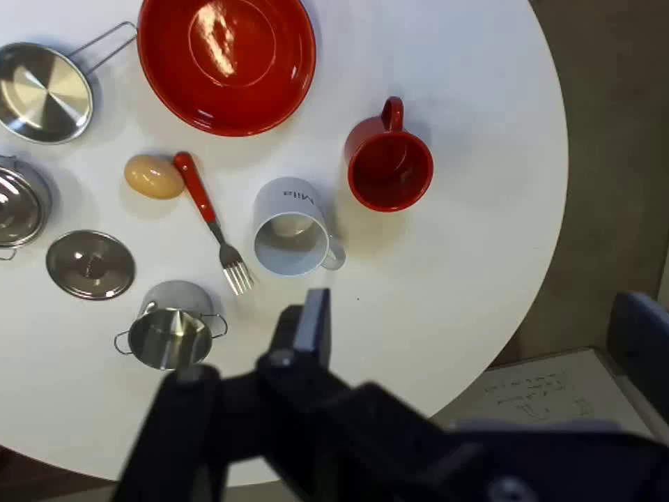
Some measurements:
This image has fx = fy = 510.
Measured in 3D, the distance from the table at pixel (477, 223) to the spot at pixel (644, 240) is 48 inches.
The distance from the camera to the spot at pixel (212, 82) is 22 inches.
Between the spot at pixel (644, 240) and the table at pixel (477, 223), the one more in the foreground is the table at pixel (477, 223).
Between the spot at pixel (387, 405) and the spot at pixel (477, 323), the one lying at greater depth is the spot at pixel (477, 323).
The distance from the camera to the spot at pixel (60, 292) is 26 inches.
